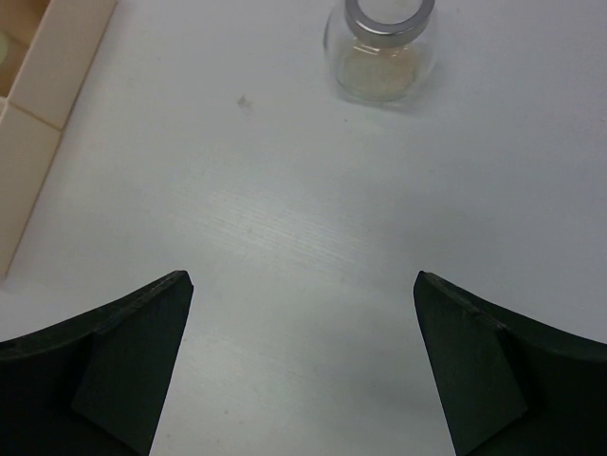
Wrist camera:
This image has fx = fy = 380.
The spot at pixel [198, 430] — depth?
344 mm
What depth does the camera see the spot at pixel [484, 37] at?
383 mm
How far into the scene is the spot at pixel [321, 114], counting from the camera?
383 mm
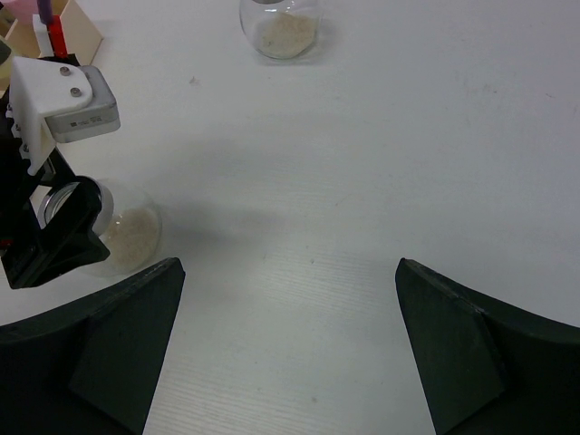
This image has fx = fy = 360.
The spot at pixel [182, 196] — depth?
429 mm
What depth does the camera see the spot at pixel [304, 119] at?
438 mm
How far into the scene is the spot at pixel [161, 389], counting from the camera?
355 mm
